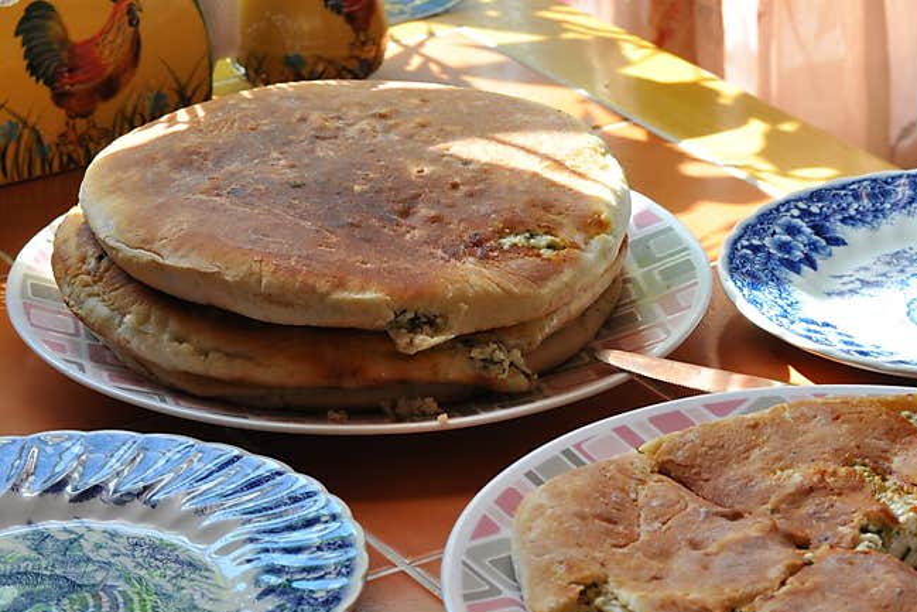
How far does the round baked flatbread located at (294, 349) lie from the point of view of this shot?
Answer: Approximately 99.7 cm
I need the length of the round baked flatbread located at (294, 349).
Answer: Approximately 20.6 cm
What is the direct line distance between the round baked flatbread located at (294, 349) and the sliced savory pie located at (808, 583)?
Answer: Approximately 25.1 cm
